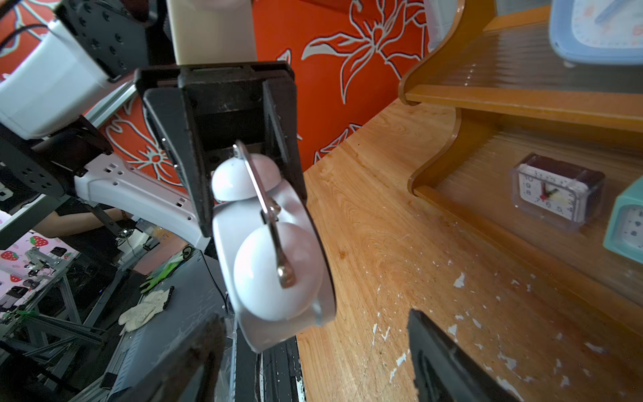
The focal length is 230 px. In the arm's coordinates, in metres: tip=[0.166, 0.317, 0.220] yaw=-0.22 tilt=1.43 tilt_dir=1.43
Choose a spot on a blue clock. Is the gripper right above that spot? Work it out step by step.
Blue clock: pixel (579, 24)
Spot straight below the gripper: (316, 324)
Offset right in the picture ≈ 0.208 m
Offset up in the picture ≈ 0.147 m
Picture right, in the arm's axes = (cos(yaw), sin(yaw)) = (cos(-0.22), sin(-0.22)) = (0.976, -0.218)
Picture up, in the arm's axes = (-sin(yaw), cos(yaw)) = (0.218, 0.976)
Move = offset right × picture right + offset up × picture up = 0.208 × (0.976, -0.218) + 0.147 × (0.218, 0.976) = (0.235, 0.098) m
Target = tip + move = (0.166, 0.317) + (0.235, 0.098) = (0.401, 0.415) m
Distance to move = √(0.235² + 0.098²) = 0.255 m
Lined up (within 0.02 m)? 0.255 ≥ 0.02, so no
